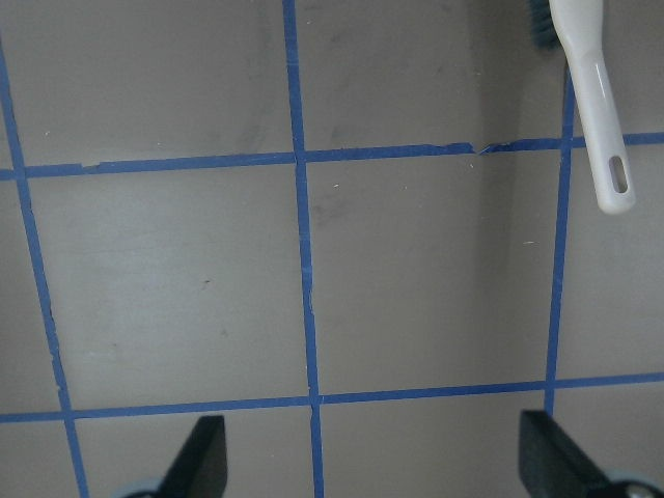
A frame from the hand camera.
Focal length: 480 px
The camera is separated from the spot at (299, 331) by 46.2 centimetres.
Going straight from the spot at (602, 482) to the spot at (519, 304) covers 37.1 centimetres.
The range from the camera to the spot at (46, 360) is 46.3 centimetres.
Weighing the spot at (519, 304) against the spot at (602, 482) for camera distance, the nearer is the spot at (602, 482).
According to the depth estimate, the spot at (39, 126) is 40.9 centimetres from the camera.
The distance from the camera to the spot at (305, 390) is 47.9 centimetres.
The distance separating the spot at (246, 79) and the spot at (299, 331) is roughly 23.2 centimetres.
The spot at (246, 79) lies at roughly 40.4 centimetres from the camera.
